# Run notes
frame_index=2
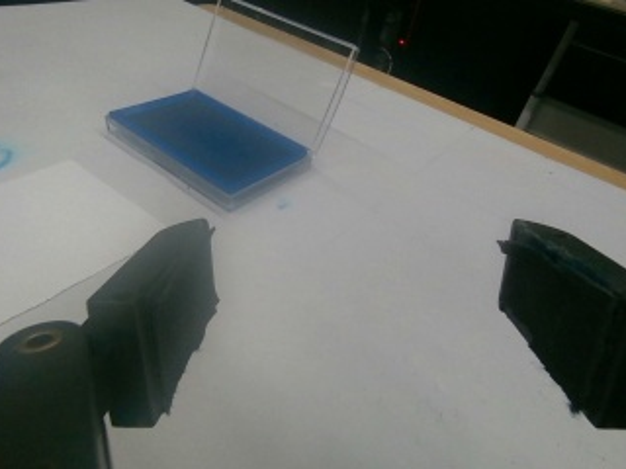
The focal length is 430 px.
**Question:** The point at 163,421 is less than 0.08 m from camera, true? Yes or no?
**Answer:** no

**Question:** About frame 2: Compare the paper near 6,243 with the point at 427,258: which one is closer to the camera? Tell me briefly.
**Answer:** The closer one is the paper near 6,243.

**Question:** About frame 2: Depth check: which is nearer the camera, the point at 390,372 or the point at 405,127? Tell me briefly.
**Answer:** The point at 390,372 is closer to the camera.

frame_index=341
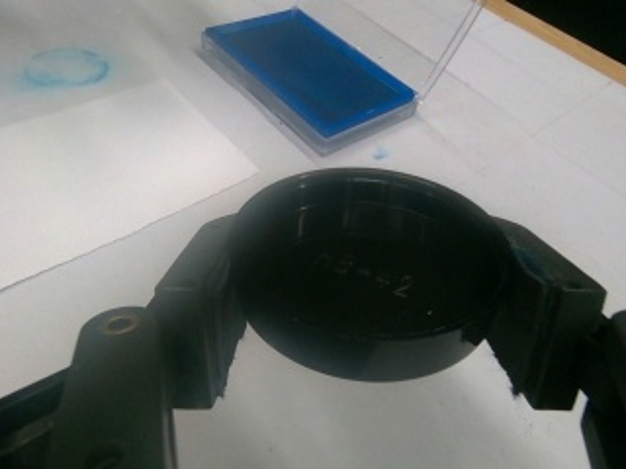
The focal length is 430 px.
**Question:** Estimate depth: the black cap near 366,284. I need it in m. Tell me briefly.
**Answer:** Roughly 0.100 m.

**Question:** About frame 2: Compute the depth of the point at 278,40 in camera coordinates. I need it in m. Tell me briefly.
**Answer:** Depth: 0.338 m.

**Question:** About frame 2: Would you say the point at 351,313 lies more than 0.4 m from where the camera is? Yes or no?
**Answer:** no

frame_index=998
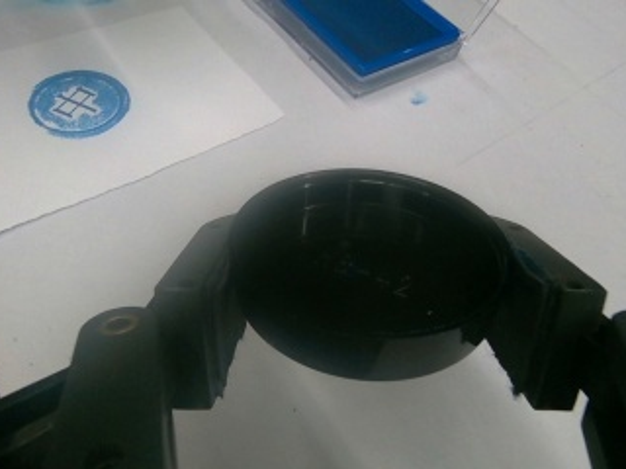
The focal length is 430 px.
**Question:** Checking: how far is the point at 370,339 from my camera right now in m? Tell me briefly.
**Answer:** 0.070 m or so.

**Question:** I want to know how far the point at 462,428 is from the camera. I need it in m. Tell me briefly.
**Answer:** It's 0.149 m away.

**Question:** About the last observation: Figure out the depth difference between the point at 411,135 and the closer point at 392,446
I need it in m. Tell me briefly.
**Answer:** I'd say 0.082 m.

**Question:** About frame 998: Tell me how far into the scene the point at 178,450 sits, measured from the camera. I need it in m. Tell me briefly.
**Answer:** Looks like 0.132 m.

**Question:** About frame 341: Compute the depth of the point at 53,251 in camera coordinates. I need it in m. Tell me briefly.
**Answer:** It's about 0.192 m away.

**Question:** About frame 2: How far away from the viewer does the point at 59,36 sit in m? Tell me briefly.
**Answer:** Maybe 0.463 m.

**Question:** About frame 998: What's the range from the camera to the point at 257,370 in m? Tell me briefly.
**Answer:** Roughly 0.149 m from the viewpoint.

